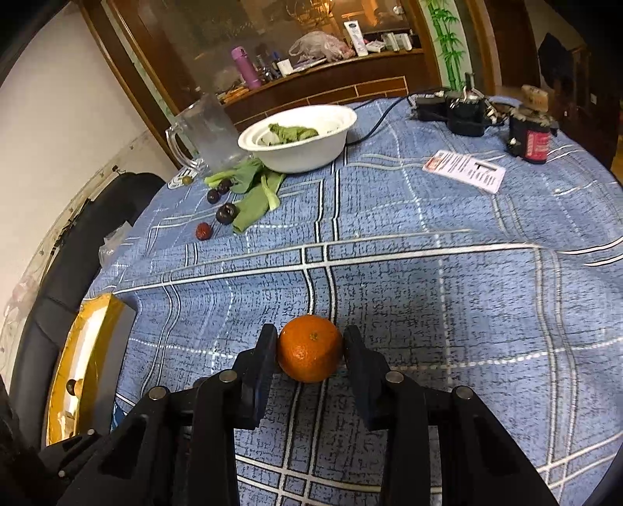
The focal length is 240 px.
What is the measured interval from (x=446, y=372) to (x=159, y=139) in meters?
1.646

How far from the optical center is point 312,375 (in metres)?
0.108

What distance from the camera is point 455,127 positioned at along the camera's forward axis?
22.9cm

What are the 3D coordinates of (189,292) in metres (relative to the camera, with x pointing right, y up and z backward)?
(-0.113, -0.022, -0.207)

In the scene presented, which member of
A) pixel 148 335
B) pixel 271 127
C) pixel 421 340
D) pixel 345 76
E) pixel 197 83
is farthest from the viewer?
pixel 197 83

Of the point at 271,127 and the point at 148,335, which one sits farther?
the point at 271,127

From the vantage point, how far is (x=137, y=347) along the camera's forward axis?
20.3 cm

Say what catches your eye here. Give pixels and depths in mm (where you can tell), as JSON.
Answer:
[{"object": "orange", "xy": [310, 348], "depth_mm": 108}, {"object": "white bowl", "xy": [299, 136]}, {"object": "paper card", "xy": [463, 169], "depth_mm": 191}, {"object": "glass mug", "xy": [206, 129]}, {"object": "cloth", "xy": [428, 280], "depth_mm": 134}]

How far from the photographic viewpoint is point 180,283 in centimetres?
20.6

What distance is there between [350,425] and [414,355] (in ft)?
0.172

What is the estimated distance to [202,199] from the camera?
1.182 feet

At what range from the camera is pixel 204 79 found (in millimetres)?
930

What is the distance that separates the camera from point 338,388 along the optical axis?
12.3 centimetres

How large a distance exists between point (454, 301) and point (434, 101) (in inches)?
12.01

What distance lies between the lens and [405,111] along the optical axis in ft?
1.033

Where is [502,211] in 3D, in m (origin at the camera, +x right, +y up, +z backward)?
(0.161, 0.047, -0.144)

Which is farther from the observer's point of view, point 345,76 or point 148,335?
point 345,76

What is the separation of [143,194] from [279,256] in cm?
130.7
